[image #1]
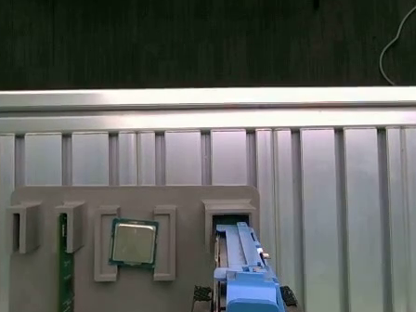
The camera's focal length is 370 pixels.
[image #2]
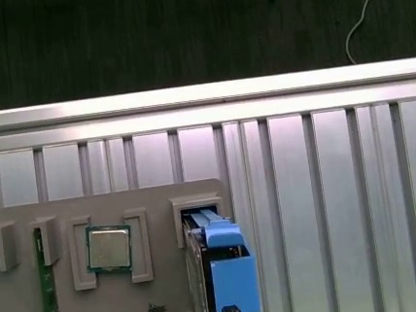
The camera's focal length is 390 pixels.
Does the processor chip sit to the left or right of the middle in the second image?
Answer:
left
